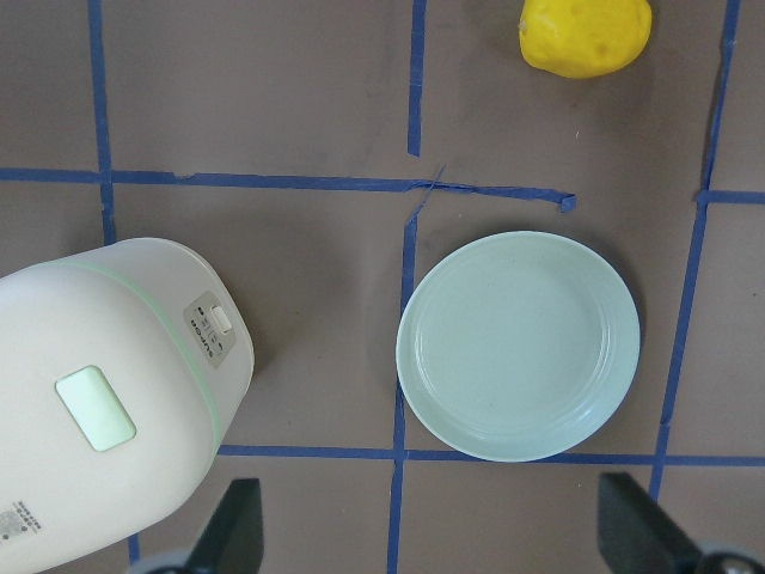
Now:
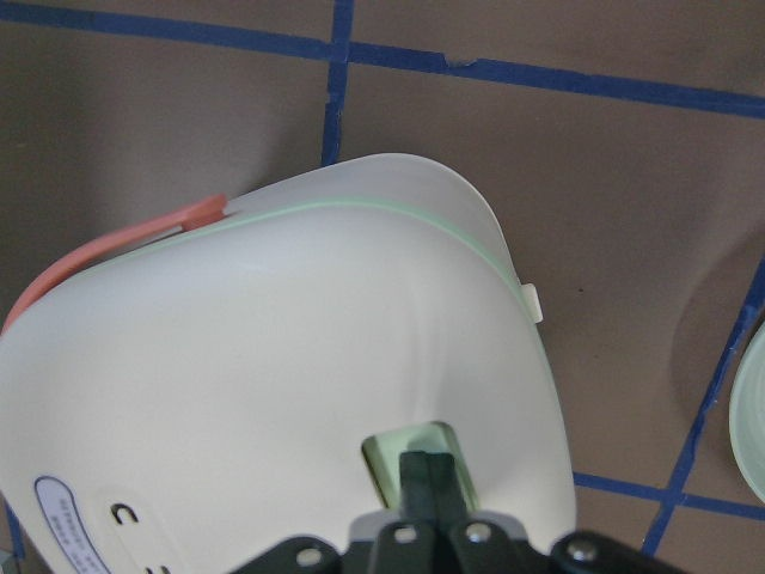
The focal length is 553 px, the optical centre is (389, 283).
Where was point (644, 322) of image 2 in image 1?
[343, 329]
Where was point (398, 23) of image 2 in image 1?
[140, 156]
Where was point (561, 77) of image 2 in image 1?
[248, 179]
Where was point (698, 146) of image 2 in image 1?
[342, 211]
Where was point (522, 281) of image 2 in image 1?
[257, 312]
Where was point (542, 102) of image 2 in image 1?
[240, 195]
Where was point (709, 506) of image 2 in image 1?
[425, 457]
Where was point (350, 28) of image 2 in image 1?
[110, 162]
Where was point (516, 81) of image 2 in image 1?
[222, 184]
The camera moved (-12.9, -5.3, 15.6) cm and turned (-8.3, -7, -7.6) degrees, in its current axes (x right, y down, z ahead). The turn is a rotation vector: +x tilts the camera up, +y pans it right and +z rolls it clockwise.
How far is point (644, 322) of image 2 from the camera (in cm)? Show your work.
Same point in image 1: (343, 329)
Lens distortion: small
Without the rotation = (343, 329) rotated by (8.3, 7, 7.6) degrees = (410, 247)
Disparity in x = 410 - 644 = -234 px
Pixels from centre = 410 - 389 = 21 px
Depth = (focal length · move right - pixels from centre · move ahead) / disparity = (553 · (-12.9) - 21 · 15.6) / (-234) = (-7133.7 - 327.6) / (-234) = -7461.3 / (-234) = 31.9 cm
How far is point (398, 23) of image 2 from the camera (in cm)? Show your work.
Same point in image 1: (140, 156)
Lens distortion: small
Without the rotation = (140, 156) rotated by (8.3, 7, 7.6) degrees = (231, 48)
Disparity in x = 231 - 398 = -167 px
Pixels from centre = 231 - 389 = -158 px
Depth = (focal length · move right - pixels from centre · move ahead) / disparity = (553 · (-12.9) - (-158) · 15.6) / (-167) = (-7133.7 - (-2464.8)) / (-167) = -4668.9 / (-167) = 28.0 cm
